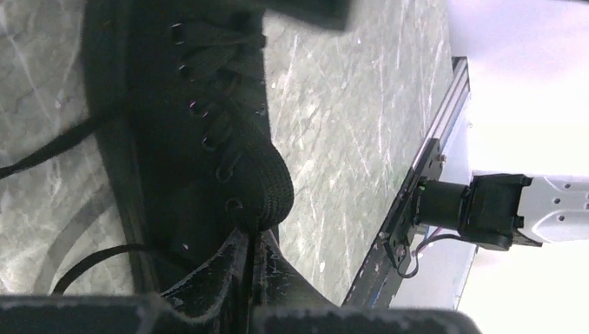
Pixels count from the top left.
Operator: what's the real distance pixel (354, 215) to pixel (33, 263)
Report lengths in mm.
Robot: About 304 mm apart.
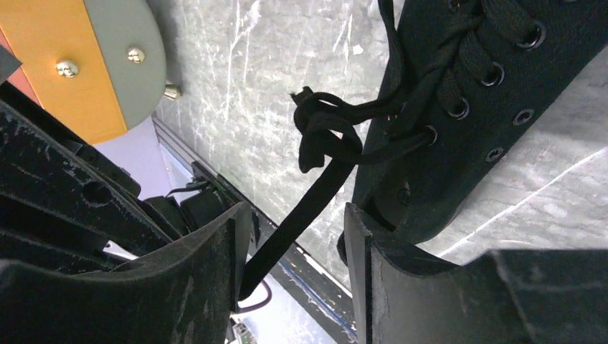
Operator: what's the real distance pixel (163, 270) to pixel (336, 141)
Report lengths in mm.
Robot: About 82 mm apart.
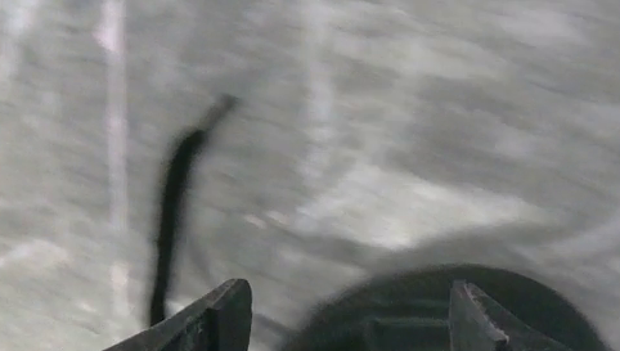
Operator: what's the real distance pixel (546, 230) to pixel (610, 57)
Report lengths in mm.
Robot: About 53 mm apart.
